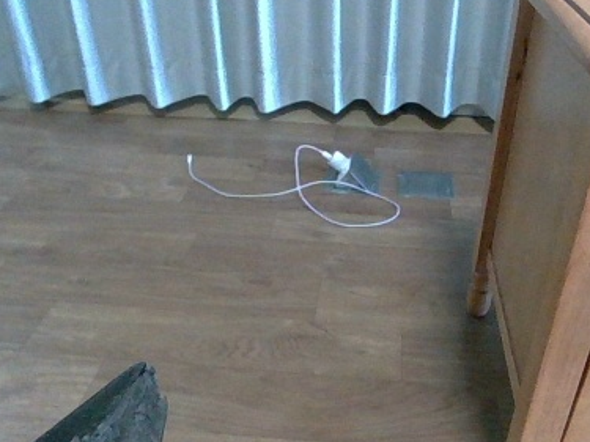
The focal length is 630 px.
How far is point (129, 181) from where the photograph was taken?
134.8 cm

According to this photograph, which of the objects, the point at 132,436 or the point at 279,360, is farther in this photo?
the point at 279,360

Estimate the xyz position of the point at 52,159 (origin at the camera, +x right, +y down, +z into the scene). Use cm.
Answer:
(-52.8, -13.2, 143.7)

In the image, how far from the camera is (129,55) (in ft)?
5.318

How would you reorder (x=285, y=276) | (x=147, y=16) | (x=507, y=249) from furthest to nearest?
(x=147, y=16) > (x=285, y=276) > (x=507, y=249)

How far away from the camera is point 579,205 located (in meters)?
0.424

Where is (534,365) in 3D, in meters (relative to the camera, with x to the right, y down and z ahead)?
(0.206, 0.125, 0.517)

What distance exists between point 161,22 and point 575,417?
53.08 inches

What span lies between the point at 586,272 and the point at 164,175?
3.473 ft

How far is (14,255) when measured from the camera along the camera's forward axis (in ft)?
3.641

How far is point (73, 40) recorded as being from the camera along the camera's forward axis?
1.616 meters

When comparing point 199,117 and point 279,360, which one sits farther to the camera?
point 199,117

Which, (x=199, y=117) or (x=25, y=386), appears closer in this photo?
(x=25, y=386)

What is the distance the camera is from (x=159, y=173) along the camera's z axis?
1.379 meters

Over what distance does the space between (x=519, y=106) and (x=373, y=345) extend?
1.298ft

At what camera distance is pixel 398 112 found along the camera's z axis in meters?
1.674

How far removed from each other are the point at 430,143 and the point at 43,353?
3.320ft

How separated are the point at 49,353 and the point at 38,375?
0.042 metres

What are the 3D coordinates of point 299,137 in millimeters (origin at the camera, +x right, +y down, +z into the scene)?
(14, -202, 1560)

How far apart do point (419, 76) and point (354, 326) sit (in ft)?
2.772

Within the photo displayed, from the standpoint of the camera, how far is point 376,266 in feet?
3.521

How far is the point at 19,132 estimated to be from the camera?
1565mm

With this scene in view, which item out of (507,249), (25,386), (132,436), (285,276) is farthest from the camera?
(285,276)
